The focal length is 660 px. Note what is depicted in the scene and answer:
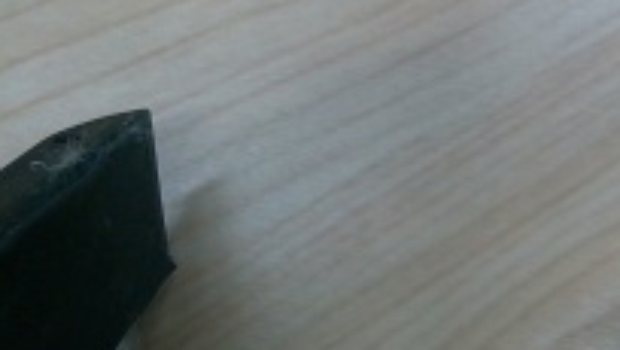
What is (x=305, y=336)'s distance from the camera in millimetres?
96

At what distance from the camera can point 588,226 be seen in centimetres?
9.4

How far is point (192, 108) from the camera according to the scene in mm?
110

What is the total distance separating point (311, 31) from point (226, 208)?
0.032 metres

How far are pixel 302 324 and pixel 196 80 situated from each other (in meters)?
0.043

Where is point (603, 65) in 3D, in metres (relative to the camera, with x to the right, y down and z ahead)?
(0.048, -0.018, 0.101)

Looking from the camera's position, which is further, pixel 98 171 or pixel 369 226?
pixel 369 226

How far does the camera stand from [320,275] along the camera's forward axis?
9.8 centimetres

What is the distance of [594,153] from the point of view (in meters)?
0.097

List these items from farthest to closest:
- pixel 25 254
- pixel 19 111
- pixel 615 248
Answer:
pixel 19 111 > pixel 615 248 > pixel 25 254

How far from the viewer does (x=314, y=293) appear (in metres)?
0.098

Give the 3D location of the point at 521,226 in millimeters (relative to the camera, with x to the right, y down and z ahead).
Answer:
(32, 8, 96)

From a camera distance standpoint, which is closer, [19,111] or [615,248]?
[615,248]

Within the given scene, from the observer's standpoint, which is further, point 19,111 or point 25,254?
point 19,111

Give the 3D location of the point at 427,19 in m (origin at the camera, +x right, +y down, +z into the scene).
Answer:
(0.020, -0.026, 0.108)

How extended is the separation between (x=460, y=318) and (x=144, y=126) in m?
0.050

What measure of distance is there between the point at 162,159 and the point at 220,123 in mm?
10

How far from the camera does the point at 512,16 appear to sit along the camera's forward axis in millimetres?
106

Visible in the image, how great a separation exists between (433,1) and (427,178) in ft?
0.103

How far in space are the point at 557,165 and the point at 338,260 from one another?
0.119ft

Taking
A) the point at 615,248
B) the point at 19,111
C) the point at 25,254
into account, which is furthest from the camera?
the point at 19,111

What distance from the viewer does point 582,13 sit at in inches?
4.12

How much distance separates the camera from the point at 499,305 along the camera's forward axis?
93 mm
